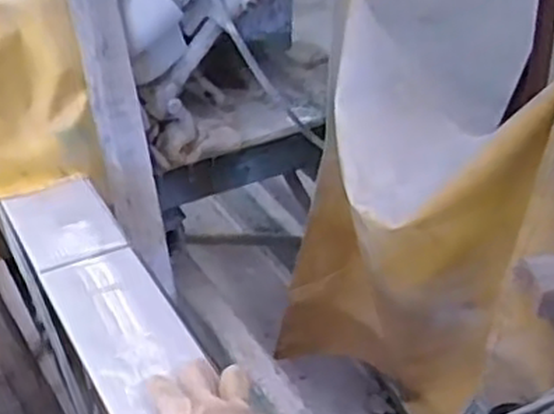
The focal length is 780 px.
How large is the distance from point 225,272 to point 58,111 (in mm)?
1107

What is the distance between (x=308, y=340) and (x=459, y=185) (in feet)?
1.714

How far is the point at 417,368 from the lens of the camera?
3.891ft

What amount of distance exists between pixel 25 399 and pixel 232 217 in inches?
46.03

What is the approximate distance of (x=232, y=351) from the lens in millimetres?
1137

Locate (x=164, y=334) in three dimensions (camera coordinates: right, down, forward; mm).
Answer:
(-108, 123, 738)

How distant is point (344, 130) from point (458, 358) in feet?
1.211

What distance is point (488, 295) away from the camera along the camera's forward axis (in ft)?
3.407

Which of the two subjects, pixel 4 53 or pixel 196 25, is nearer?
pixel 4 53

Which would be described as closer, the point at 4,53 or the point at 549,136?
the point at 549,136

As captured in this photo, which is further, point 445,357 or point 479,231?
point 445,357

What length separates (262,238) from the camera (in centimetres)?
179.4

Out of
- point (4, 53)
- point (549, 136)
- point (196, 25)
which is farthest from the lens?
point (196, 25)

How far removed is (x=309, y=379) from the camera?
1.700 m

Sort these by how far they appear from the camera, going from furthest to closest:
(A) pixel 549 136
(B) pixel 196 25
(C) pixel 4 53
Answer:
(B) pixel 196 25 → (C) pixel 4 53 → (A) pixel 549 136

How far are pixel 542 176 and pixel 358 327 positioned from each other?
0.562m

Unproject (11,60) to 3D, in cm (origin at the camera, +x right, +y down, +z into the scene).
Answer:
(-31.6, -17.1, 94.9)

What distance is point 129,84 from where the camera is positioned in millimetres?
996

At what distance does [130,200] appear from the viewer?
100.8 centimetres

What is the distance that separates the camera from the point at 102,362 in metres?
0.709

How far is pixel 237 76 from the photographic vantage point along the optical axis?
1.284 metres

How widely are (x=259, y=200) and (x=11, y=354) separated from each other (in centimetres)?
107.9

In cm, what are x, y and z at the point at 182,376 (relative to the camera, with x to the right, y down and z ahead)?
(-8.1, 14.5, 65.1)
